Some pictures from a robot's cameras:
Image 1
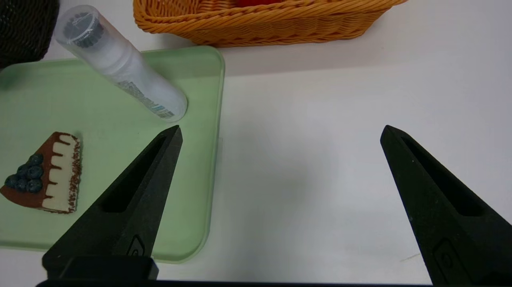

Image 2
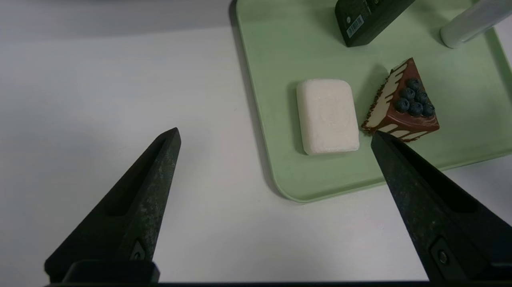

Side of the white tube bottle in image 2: right.
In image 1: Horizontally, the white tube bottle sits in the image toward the left.
